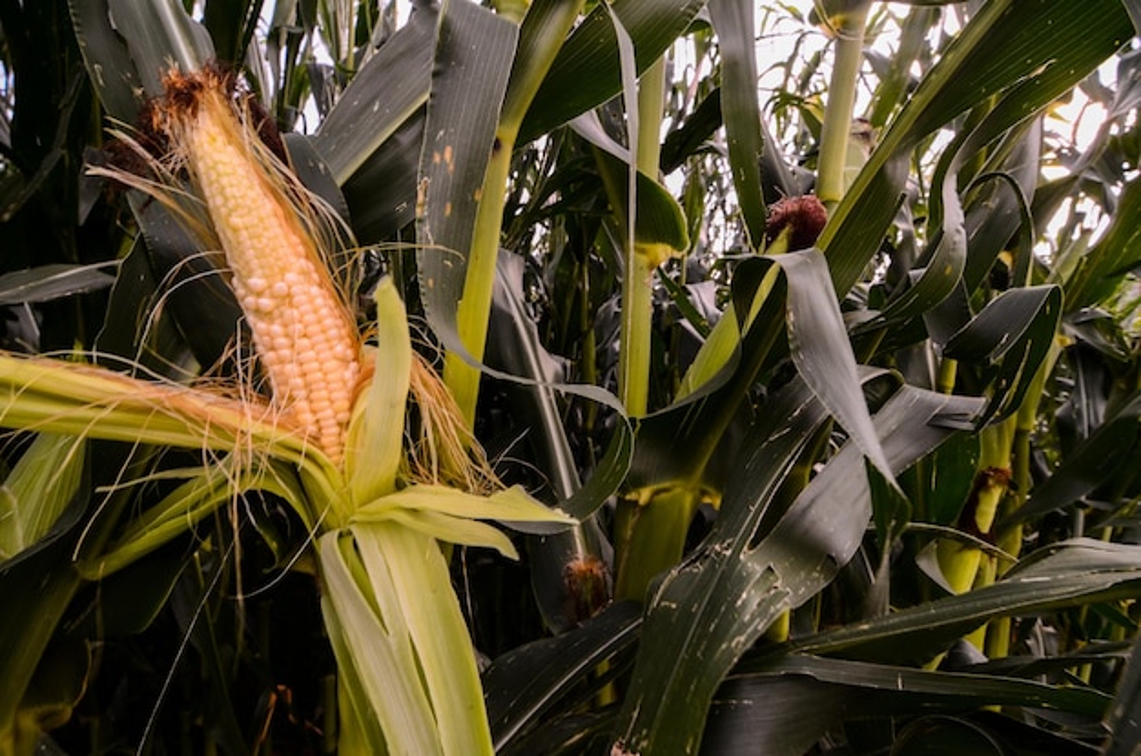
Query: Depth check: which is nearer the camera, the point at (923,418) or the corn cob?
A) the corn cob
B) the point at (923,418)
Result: A) the corn cob
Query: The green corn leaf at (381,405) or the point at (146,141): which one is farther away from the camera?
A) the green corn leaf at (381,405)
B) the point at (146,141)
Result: B) the point at (146,141)
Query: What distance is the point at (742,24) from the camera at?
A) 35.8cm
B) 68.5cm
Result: B) 68.5cm
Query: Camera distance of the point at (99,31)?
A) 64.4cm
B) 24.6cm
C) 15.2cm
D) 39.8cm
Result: A) 64.4cm
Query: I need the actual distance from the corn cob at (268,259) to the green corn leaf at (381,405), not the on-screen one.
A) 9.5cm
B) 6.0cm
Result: A) 9.5cm
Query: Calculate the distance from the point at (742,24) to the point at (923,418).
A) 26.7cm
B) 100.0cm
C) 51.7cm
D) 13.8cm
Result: A) 26.7cm
